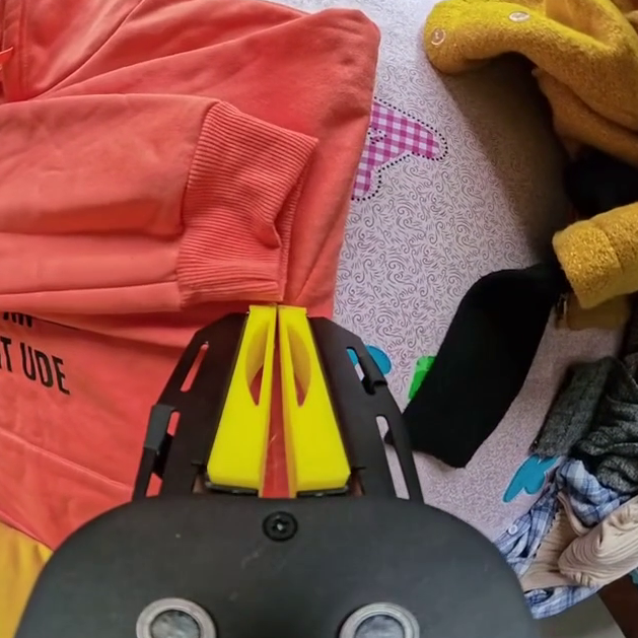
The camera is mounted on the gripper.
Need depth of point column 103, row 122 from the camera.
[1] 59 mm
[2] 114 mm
[2]
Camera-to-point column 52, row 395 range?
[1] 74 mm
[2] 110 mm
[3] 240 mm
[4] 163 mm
[4]
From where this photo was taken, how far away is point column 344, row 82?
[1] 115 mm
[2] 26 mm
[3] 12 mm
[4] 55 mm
[1]
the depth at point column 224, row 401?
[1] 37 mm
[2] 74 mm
[2]
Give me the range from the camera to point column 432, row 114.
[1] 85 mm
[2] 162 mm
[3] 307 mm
[2]
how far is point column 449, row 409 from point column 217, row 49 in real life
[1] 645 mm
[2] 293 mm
[2]
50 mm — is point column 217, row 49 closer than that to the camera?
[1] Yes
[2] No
[2]
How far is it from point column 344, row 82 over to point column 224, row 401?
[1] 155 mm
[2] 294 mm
[1]
